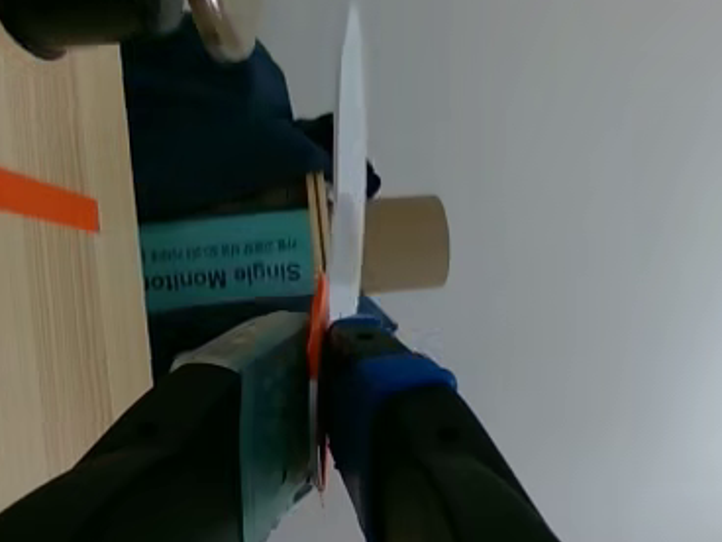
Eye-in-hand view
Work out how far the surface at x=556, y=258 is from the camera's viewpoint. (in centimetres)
about 119.9 centimetres
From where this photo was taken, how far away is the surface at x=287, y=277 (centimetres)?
about 58.8 centimetres
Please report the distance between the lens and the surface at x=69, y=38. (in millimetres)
about 140 millimetres
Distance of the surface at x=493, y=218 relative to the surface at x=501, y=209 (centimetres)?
about 2.0 centimetres
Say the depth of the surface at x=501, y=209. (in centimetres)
about 113.9 centimetres
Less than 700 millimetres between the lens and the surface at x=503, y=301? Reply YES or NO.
NO
